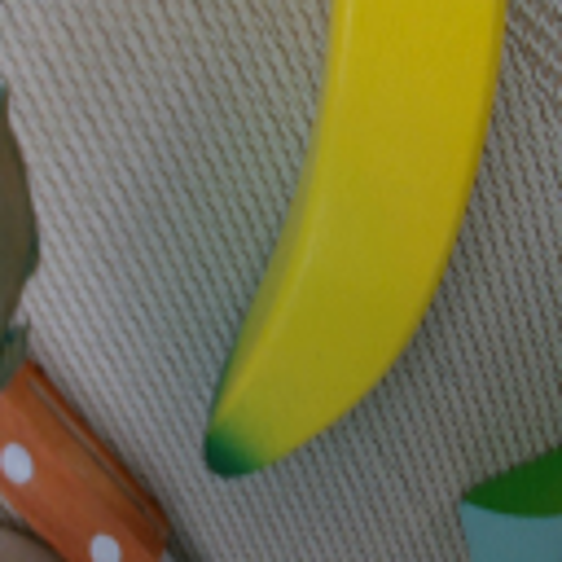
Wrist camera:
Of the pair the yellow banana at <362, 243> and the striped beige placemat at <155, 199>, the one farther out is the striped beige placemat.
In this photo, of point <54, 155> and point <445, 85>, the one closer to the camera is point <445, 85>.
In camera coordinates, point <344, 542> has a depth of 121 mm.
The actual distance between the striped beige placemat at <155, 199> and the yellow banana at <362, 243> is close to 43 mm.
